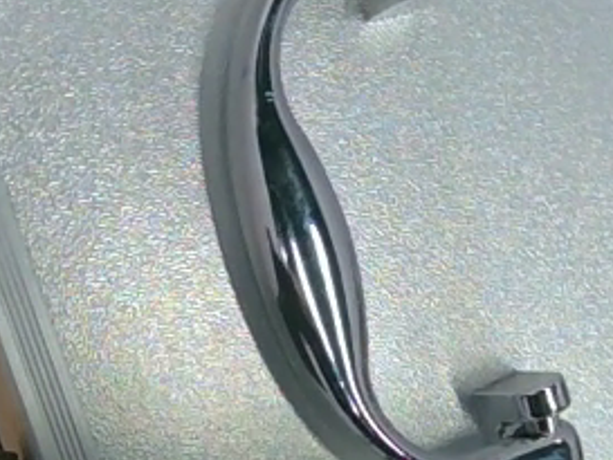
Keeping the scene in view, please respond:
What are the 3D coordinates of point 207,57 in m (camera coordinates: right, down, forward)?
(-0.015, -0.026, 0.151)

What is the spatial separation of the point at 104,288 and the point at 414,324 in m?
0.052

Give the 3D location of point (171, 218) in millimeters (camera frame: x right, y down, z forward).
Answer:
(-20, -1, 146)

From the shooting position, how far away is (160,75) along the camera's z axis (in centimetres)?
14.8

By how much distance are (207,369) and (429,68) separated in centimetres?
6.4

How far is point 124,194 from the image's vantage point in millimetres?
144

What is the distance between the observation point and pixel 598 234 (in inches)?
7.04

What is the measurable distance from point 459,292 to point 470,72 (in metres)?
0.038

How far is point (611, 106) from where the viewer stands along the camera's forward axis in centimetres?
18.3

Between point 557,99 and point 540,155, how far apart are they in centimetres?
1.1

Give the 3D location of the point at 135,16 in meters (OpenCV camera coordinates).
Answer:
(-0.025, -0.031, 0.148)

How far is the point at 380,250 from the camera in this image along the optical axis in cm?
16.0

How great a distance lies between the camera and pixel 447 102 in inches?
6.65

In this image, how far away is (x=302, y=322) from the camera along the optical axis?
0.474 ft

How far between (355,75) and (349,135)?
1.0 cm

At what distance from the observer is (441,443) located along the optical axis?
0.161 metres

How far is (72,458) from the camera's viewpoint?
13.6cm
